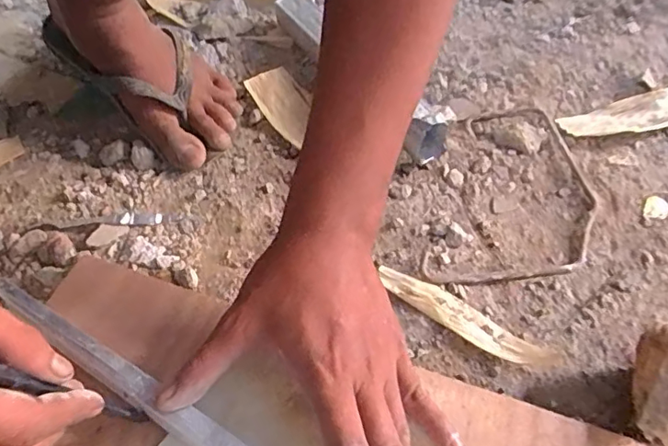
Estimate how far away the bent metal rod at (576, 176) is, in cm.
42.2
